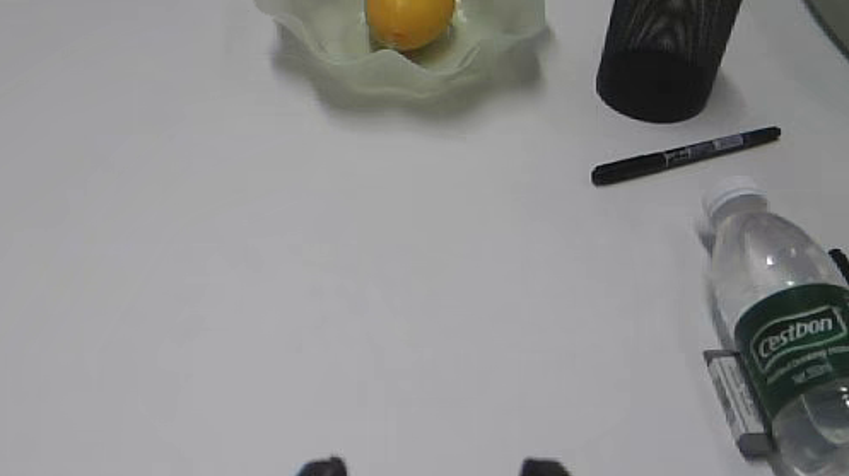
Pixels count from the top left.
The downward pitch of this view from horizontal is 45 degrees.
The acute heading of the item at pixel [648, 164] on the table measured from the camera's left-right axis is 20 degrees.
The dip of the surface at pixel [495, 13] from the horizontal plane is 56 degrees.
